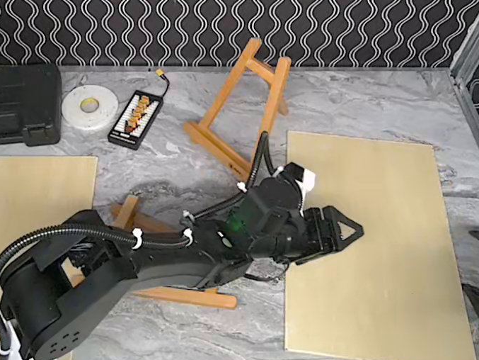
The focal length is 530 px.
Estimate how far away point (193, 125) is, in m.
1.068
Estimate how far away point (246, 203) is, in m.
0.694
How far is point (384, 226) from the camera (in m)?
0.974
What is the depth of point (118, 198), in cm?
101.3
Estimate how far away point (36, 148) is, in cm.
108.6
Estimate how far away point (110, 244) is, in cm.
53.6
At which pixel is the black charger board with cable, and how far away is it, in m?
(129, 130), 1.098 m
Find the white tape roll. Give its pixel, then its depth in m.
(89, 109), 1.152 m
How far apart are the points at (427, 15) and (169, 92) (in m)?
0.589
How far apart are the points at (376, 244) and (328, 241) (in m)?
0.251
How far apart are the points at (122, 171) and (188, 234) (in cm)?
45.6
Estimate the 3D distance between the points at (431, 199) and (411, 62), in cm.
37.7
